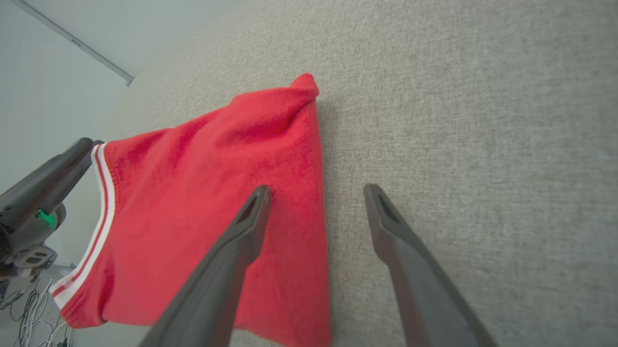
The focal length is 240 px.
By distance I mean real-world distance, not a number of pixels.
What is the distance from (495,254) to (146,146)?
0.727 ft

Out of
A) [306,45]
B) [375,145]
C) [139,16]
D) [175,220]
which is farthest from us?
[139,16]

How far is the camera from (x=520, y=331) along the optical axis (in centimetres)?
7.4

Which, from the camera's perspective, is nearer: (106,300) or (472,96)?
(472,96)

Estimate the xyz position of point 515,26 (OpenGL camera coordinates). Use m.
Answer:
(0.094, 0.067, -0.104)

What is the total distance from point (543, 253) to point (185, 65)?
1.321 feet

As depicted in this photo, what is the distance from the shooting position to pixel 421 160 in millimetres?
106

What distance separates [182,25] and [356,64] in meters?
0.887

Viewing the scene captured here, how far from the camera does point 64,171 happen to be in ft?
0.580

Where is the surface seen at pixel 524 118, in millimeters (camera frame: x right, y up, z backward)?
(84, 21, -90)

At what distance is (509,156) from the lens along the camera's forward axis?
3.50 inches

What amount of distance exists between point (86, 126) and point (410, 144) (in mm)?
1474

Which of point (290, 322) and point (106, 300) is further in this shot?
point (106, 300)

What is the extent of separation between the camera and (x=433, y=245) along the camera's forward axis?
0.308 ft

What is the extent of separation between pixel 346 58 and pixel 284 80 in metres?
0.051

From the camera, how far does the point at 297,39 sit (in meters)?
0.193

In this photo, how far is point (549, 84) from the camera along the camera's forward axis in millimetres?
89

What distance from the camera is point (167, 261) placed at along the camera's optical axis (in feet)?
0.451

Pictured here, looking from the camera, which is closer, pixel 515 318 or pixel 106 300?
pixel 515 318

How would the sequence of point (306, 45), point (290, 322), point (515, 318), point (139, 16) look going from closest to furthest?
point (515, 318) → point (290, 322) → point (306, 45) → point (139, 16)

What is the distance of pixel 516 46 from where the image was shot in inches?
3.95

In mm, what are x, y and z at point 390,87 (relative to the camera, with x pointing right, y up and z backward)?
(43, 45, -126)

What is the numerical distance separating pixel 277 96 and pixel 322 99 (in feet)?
0.125
